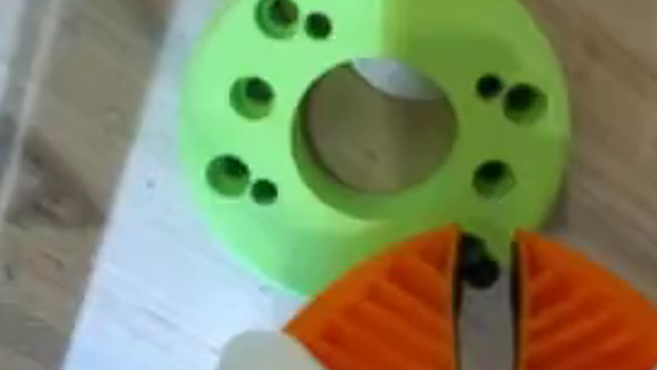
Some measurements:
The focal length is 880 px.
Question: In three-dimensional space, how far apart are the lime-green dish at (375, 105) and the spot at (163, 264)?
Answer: About 2.8 in.

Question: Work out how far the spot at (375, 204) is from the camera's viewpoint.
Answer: About 8.0 in.

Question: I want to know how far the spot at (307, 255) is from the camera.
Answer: About 7.9 in.

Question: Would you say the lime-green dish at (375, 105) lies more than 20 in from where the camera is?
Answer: No.

